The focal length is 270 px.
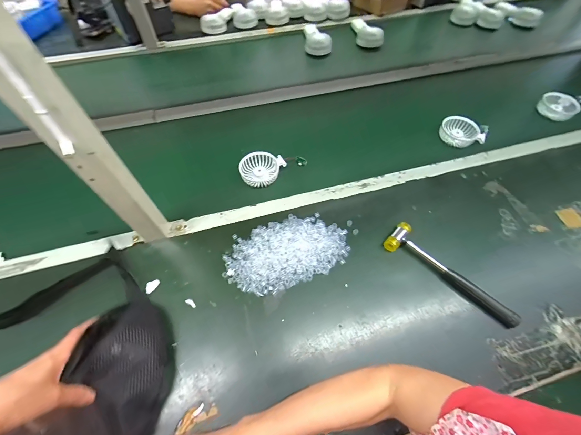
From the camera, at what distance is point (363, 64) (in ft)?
3.152

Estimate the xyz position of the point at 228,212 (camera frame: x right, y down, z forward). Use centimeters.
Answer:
(-13.1, -1.1, 56.3)

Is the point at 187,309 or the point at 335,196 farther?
the point at 335,196

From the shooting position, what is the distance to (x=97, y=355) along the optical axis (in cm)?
36.0

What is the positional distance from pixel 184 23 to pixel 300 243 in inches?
42.24

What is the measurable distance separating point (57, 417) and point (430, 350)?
1.778ft

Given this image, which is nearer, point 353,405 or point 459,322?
point 353,405

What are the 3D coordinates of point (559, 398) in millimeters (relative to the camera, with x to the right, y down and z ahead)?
(1027, 692, 1019)

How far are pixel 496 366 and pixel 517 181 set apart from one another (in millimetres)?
571

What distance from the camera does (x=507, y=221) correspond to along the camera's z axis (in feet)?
1.792

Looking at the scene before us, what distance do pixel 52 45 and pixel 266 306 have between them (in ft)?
3.692

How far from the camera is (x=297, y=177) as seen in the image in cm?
108.2

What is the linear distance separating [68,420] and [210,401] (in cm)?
16.6

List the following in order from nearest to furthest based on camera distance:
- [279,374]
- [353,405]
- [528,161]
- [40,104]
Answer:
[40,104], [353,405], [279,374], [528,161]

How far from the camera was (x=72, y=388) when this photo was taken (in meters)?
0.326

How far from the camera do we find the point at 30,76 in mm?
256

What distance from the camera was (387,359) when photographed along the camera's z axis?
486 mm

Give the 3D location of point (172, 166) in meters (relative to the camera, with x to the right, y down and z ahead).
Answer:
(-0.379, -0.164, 0.857)

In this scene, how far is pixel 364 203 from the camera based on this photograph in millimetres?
559

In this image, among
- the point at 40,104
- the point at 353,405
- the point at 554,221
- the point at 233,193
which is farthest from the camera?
the point at 233,193

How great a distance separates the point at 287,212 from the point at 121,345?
1.128 feet

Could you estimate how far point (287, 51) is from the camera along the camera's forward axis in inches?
41.13

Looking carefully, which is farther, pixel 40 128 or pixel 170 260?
pixel 170 260
